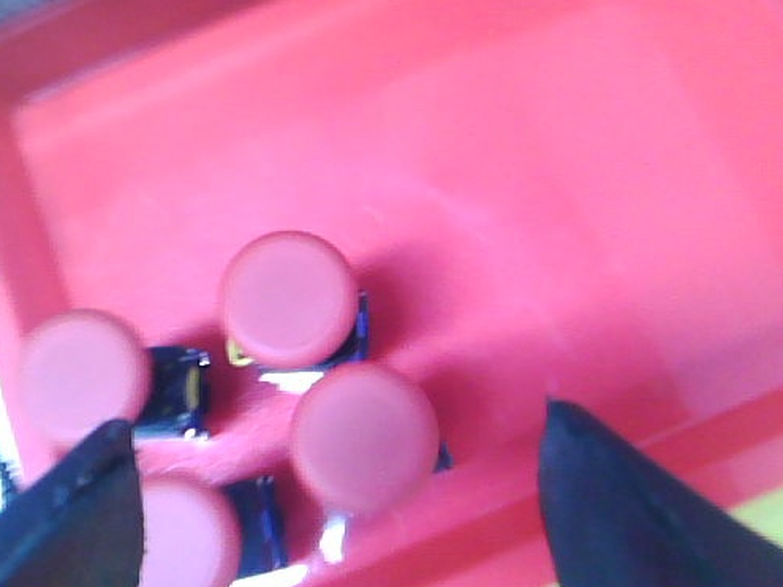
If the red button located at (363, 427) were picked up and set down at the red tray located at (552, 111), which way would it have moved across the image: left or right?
right

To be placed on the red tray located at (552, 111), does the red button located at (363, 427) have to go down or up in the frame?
up

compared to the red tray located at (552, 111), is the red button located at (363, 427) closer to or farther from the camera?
closer

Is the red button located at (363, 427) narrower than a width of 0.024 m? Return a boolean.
false

